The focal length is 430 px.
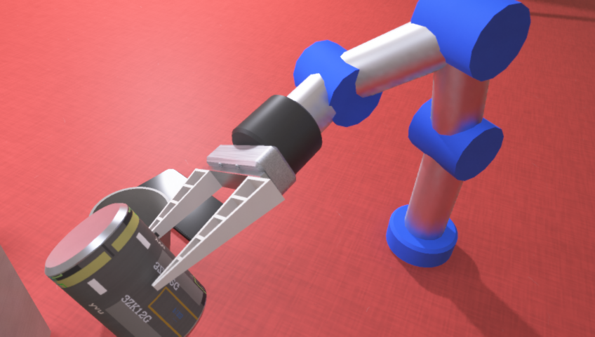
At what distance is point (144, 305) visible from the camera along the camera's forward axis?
32.2 cm

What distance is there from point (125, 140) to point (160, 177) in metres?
0.135

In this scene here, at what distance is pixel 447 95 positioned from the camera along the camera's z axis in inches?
16.26

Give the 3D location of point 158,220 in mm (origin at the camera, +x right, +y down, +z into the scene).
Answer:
(-131, 49, 409)

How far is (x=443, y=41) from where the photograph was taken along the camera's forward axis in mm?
369

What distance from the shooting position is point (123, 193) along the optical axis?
1.695 feet

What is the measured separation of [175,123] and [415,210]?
464 mm

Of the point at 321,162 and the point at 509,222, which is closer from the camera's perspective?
the point at 509,222

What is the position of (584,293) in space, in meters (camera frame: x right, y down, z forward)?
(0.356, 0.155, 0.537)

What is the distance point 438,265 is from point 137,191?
0.388 metres

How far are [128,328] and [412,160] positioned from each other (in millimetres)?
535

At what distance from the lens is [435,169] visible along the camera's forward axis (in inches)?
18.97

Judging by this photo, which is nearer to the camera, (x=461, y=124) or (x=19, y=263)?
(x=461, y=124)

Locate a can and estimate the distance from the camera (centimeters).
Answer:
(124,275), 31.2 centimeters

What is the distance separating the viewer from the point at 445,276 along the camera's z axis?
0.546 m

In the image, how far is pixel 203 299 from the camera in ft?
1.187

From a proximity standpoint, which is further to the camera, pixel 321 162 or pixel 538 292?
pixel 321 162

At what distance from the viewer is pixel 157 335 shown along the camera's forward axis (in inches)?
13.06
